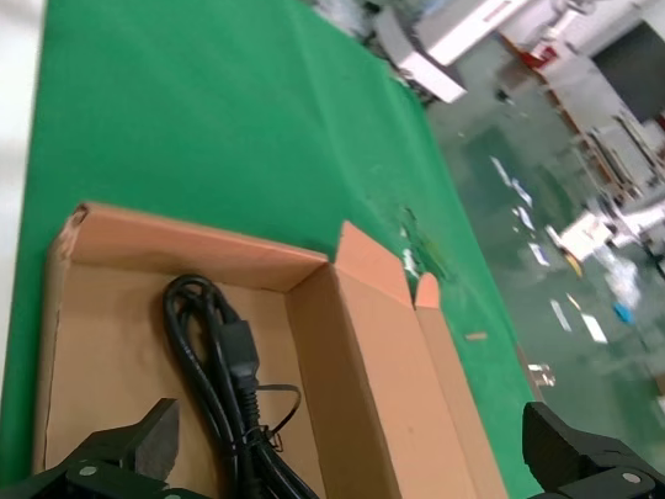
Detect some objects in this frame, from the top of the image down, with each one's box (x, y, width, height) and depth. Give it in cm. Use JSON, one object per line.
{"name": "open cardboard box", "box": [34, 205, 472, 294], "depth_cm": 32.1}
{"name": "clear plastic bag", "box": [594, 246, 46, 66], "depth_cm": 428.8}
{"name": "black power cable", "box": [163, 275, 153, 224], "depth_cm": 27.0}
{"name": "white paper scrap", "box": [581, 314, 26, 30], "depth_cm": 322.5}

